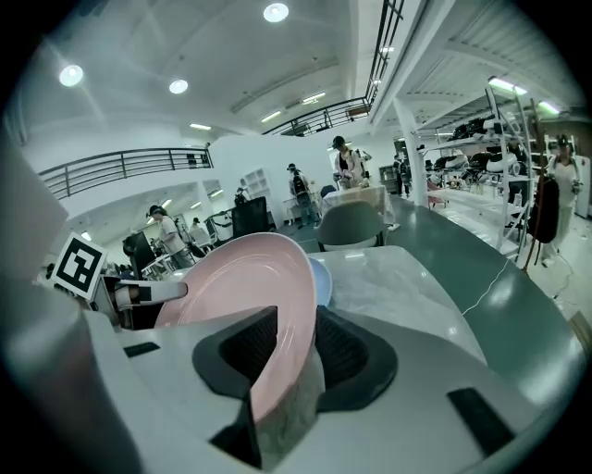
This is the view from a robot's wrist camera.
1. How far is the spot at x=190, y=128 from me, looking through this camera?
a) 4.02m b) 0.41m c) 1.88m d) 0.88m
a
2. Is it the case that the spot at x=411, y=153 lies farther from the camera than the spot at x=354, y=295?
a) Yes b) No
a
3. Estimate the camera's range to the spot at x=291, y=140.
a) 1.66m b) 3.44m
b
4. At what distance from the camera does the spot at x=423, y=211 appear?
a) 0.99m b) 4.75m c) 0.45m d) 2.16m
d
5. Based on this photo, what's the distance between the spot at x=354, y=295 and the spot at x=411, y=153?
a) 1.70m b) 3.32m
b
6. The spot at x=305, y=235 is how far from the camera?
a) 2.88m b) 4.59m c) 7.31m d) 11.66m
a
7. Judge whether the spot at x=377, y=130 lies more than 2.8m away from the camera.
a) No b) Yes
b
